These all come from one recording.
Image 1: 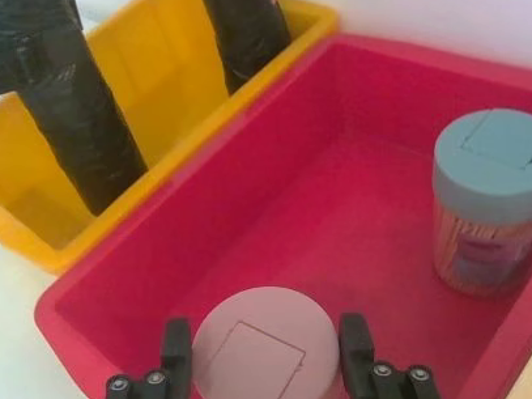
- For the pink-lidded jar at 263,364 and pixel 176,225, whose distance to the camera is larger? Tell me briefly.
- That's pixel 176,225.
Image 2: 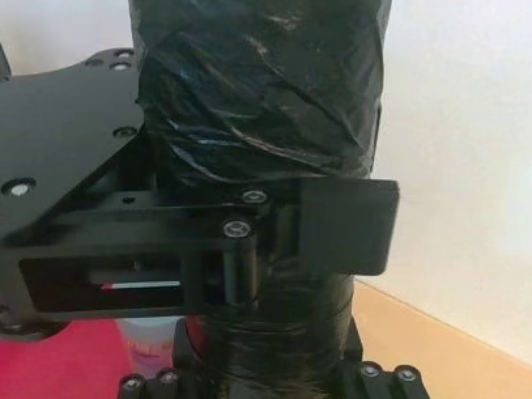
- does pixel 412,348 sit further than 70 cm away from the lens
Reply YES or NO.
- NO
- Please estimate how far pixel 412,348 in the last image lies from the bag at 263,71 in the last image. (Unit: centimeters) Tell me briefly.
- Straight line: 28.4 cm.
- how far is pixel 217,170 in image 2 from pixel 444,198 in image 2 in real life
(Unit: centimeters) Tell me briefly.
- About 19.1 cm apart.
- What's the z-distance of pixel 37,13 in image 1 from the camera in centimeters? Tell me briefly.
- Somewhere near 23.8 cm.
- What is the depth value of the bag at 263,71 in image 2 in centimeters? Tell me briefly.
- Maybe 8.9 cm.
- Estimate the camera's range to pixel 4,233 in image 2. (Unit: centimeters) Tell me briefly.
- The camera is 7.9 cm from pixel 4,233 in image 2.
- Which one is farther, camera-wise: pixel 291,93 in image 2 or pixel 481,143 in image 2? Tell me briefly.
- Pixel 481,143 in image 2 is further.
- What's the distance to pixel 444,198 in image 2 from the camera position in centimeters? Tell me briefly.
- I'd estimate 26.5 cm.
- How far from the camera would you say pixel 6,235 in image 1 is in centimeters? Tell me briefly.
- Its depth is about 26.7 cm.
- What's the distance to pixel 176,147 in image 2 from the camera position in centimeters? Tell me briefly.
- Close to 10.3 cm.
